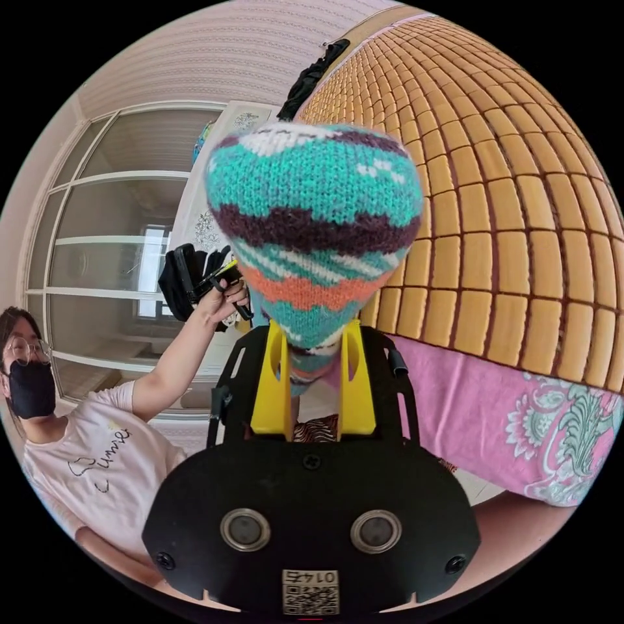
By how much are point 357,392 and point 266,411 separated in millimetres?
38

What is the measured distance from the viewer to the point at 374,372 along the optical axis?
7.9 centimetres

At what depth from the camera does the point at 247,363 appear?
84 millimetres

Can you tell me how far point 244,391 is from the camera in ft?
0.23

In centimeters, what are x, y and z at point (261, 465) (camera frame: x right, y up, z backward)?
(-1.4, -4.3, -4.2)

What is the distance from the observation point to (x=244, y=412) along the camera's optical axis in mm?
63

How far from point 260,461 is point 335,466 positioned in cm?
2.2

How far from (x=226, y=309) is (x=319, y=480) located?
392mm

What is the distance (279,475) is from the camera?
40 millimetres

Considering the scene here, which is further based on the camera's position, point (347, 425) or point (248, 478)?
point (347, 425)

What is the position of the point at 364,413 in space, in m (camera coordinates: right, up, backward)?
(0.021, -0.037, -0.063)

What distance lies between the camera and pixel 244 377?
0.252 ft

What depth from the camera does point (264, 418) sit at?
0.203 feet

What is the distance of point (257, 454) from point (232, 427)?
0.02 m

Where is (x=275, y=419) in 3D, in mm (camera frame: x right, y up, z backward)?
(-13, -38, -62)

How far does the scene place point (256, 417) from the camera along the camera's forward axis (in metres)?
0.06

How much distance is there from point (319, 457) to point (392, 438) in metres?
0.03

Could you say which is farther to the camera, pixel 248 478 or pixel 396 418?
pixel 396 418

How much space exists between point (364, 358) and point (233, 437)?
2.63 inches

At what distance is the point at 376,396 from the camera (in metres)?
0.07
